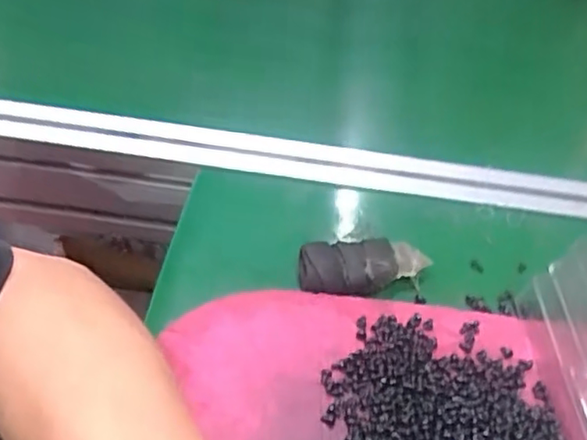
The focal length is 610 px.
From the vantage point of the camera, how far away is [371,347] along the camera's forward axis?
29.5cm

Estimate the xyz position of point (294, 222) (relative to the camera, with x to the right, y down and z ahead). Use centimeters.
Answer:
(0.1, 0.2, 37.8)

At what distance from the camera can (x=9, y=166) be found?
430 mm

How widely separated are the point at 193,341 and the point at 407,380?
101 mm

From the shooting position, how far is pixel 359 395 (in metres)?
0.274

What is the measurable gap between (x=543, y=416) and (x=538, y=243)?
120mm

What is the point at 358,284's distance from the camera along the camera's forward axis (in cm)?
32.2

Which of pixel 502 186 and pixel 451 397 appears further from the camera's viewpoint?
pixel 502 186

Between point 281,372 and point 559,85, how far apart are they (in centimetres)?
100.8

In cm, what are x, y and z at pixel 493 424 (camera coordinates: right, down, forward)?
(8.6, 8.7, 26.3)

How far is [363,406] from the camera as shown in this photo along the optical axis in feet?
0.889

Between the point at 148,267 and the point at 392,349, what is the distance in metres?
0.244

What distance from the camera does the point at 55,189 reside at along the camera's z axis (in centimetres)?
44.1

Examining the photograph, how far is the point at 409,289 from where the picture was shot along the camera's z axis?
0.336 metres

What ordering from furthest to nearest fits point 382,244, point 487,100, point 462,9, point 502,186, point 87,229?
point 487,100, point 462,9, point 87,229, point 502,186, point 382,244

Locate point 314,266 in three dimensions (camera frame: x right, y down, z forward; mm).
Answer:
(11, 24, 317)

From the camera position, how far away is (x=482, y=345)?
0.303m

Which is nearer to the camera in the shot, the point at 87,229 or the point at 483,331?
the point at 483,331

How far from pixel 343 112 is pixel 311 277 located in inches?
24.12

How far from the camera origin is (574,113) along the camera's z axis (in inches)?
46.38

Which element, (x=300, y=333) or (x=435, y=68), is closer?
(x=300, y=333)

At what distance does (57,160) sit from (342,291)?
22.7 cm

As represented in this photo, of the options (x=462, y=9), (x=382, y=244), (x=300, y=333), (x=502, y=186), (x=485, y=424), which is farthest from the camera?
(x=462, y=9)
